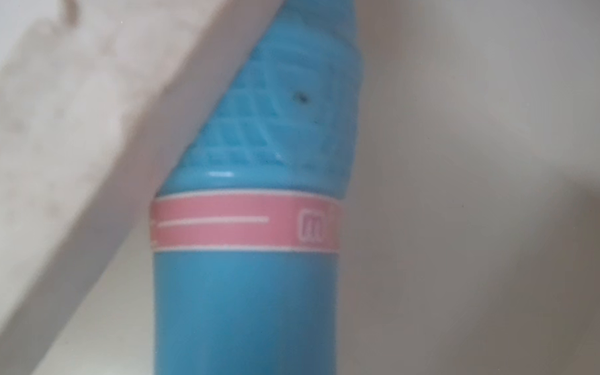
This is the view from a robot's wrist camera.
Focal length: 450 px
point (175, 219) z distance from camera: 8 centimeters
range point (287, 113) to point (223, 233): 2 centimeters
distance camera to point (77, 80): 5 centimeters
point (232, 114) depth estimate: 8 centimeters
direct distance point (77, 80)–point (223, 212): 3 centimeters
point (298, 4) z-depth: 8 centimeters
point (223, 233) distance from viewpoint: 8 centimeters
